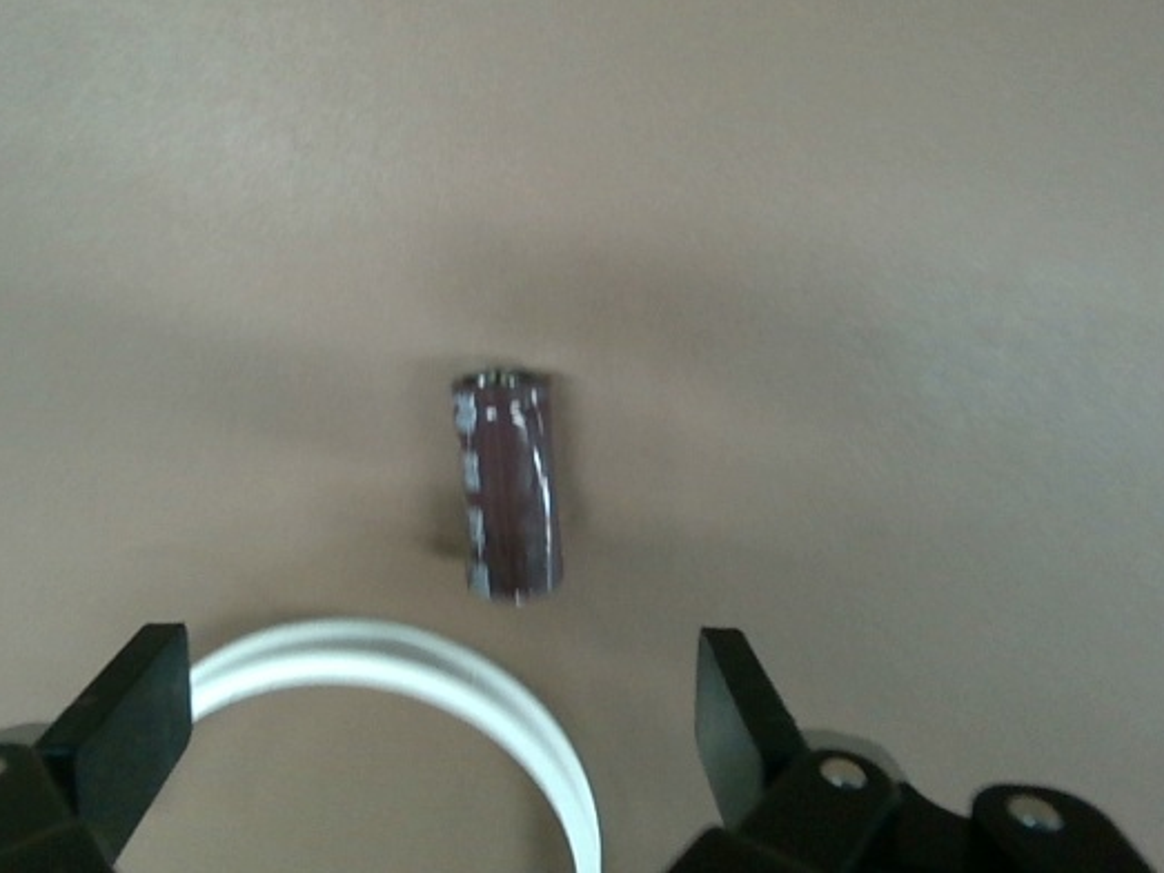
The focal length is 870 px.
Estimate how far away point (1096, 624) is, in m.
0.272
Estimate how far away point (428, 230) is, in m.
0.257
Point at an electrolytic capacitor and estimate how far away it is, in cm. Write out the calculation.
Location: (501, 404)
Edges: (499, 368), (516, 601)
Span in the image = sqrt((516 - 499)^2 + (601 - 368)^2) = 234 px
Actual span ≈ 6.8 cm
Depth = focal length * actual span / span in the image = 870 * 6.8 / 234 = 25.3 cm
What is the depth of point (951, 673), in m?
0.275
